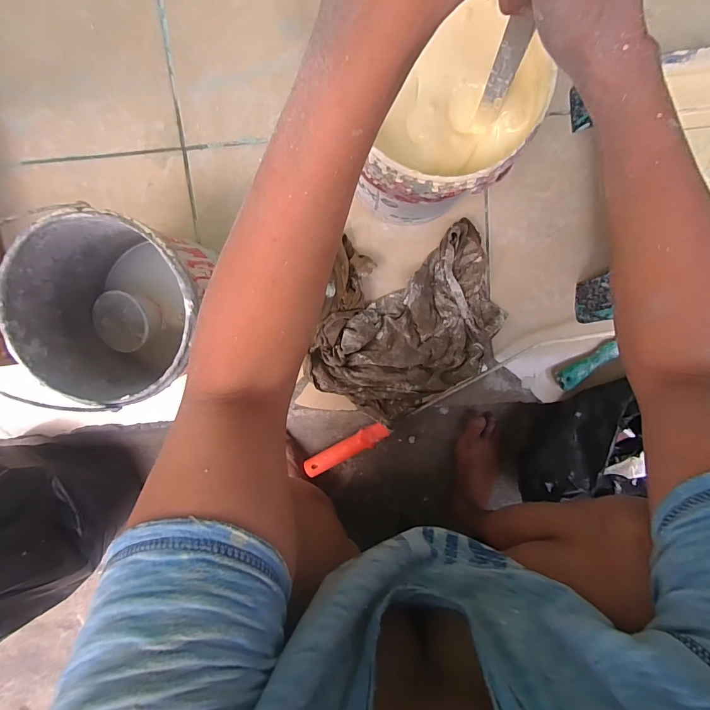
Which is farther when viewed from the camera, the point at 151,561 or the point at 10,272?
the point at 10,272

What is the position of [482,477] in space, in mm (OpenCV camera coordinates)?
(207, 199, 575)

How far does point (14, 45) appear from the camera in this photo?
456 mm

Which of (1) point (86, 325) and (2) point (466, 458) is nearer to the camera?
(1) point (86, 325)

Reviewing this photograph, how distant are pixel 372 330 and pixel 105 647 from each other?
0.389 m

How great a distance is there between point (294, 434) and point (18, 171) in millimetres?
529

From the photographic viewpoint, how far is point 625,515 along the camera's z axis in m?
0.258

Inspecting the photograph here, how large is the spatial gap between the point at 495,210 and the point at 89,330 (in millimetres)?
542

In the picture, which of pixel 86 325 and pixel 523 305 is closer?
pixel 86 325

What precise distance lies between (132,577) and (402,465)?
49.5 cm

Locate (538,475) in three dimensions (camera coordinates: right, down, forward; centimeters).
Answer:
(27.1, 17.7, 52.1)

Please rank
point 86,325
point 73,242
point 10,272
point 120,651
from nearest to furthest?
1. point 120,651
2. point 10,272
3. point 73,242
4. point 86,325

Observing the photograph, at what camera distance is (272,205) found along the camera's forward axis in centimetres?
16.0

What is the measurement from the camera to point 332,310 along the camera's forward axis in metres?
0.477

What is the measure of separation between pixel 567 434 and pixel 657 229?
36.9cm

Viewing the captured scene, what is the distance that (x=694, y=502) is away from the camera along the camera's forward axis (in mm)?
201

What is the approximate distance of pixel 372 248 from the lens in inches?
19.53

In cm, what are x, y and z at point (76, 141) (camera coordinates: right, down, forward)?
(-36.9, -28.3, 46.9)

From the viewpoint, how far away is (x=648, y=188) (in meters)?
0.208

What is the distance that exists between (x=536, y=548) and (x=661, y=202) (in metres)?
0.270

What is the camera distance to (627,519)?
254 mm

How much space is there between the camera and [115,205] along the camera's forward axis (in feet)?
1.585

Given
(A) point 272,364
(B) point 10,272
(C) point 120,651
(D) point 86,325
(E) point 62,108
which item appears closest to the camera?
(C) point 120,651
